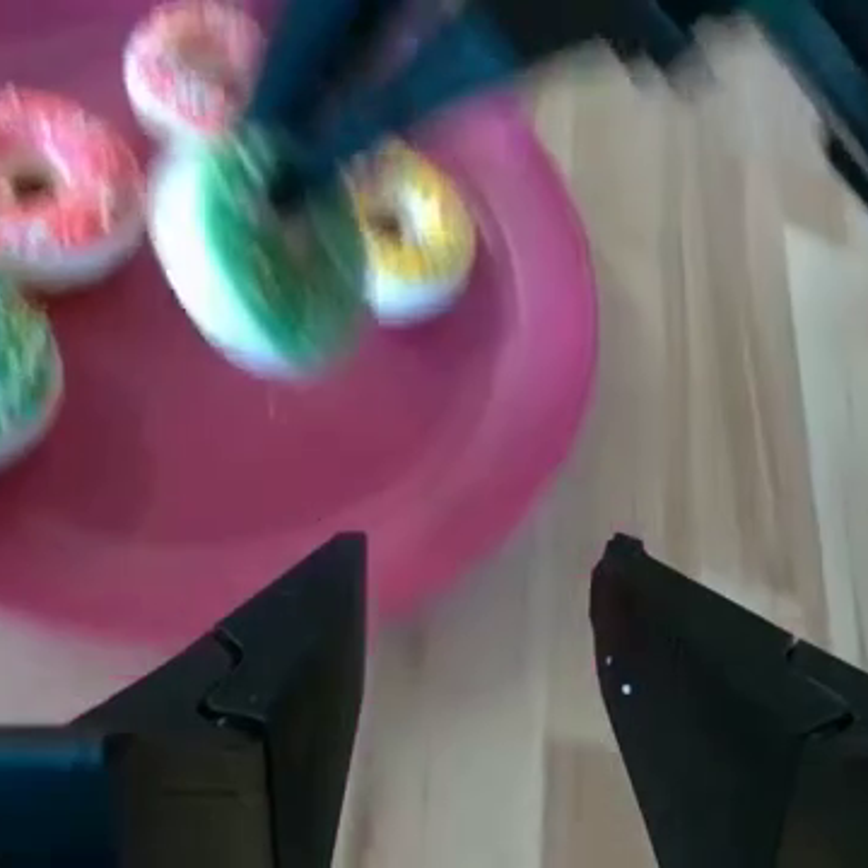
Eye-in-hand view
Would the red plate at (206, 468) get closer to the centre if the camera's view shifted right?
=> no
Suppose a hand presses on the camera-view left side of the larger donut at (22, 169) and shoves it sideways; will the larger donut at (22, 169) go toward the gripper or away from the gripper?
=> toward the gripper
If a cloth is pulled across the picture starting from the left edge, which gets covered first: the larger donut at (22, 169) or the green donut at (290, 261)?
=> the larger donut
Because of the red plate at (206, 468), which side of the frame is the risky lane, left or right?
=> left
